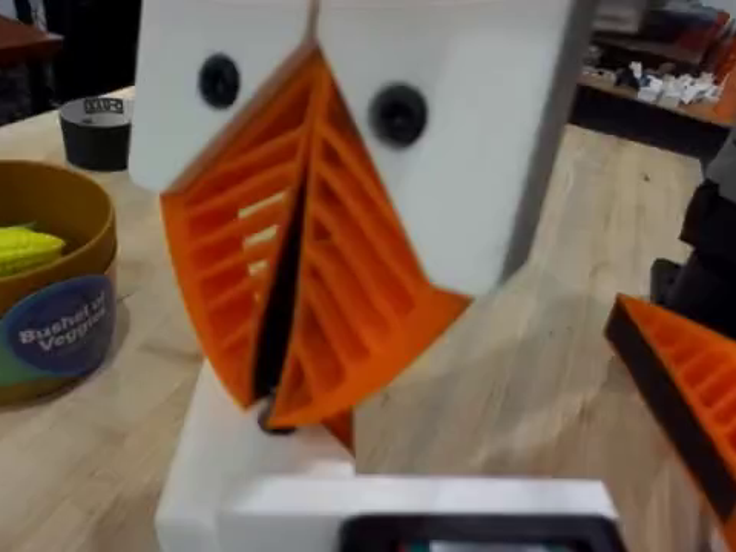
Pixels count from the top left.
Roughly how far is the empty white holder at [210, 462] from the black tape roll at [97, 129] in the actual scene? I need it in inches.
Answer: roughly 21in
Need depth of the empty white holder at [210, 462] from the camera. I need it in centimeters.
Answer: roughly 11cm
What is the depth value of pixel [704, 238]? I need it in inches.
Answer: roughly 16in
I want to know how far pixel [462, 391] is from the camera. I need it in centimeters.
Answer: roughly 39cm
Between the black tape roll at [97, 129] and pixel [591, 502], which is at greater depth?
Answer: the black tape roll at [97, 129]
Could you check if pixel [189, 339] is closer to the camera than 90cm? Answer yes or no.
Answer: yes
